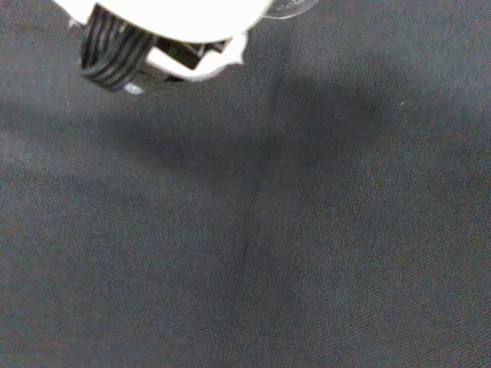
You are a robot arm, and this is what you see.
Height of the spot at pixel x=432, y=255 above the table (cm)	0
